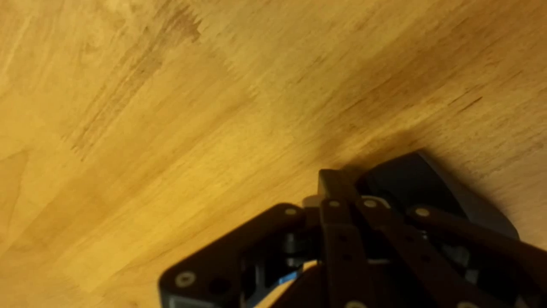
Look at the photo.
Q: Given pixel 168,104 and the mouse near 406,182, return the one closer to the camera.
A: the mouse near 406,182
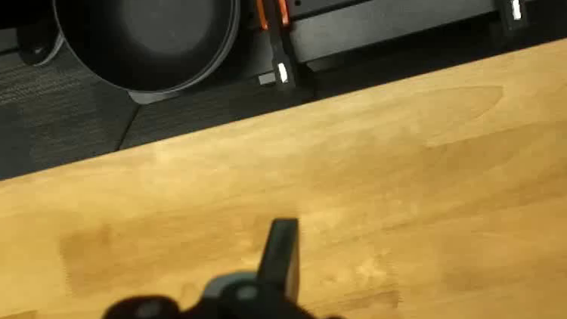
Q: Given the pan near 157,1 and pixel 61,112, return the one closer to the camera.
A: the pan near 157,1
